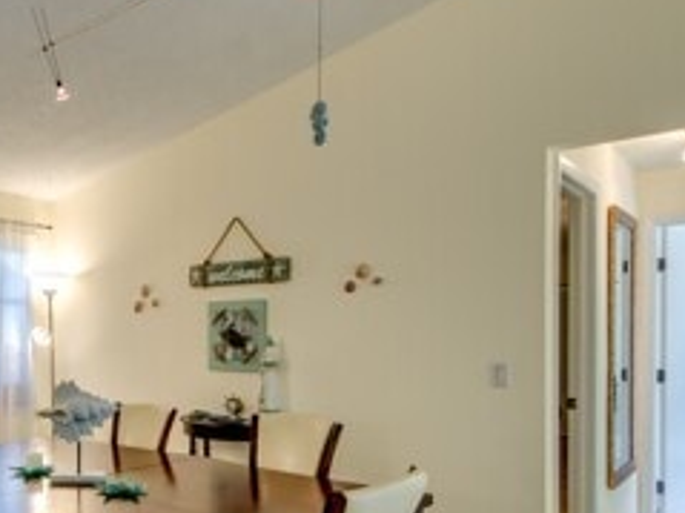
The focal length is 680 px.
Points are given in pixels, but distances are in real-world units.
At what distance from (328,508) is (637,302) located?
13.1 ft

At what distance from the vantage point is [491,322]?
3.39 meters

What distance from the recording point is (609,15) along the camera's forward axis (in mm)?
3332

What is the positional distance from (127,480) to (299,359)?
5.61 ft

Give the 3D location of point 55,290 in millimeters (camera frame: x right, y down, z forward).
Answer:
(-2149, 233, 4789)

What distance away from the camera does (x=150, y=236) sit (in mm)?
4509

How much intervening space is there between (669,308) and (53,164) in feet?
13.7

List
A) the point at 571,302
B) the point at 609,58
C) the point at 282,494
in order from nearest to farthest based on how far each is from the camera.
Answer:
the point at 282,494, the point at 609,58, the point at 571,302

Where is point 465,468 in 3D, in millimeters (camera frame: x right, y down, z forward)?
(536, 1007, 3383)

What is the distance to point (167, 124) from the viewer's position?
4233 mm

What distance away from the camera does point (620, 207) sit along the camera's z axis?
4743mm

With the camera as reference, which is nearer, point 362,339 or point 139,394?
point 362,339

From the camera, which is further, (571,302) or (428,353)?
(571,302)

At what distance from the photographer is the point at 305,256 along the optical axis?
153 inches

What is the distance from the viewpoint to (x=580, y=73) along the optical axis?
3.36 metres

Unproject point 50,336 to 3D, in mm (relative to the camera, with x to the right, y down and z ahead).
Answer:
(-2228, 592, 4823)

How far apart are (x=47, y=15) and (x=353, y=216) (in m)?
1.79

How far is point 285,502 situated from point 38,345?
344 centimetres

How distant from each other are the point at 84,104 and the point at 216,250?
1.17 m

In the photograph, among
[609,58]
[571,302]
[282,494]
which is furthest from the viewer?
[571,302]

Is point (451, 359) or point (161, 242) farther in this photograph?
point (161, 242)

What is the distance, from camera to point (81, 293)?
479 centimetres

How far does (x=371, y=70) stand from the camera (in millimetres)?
3790
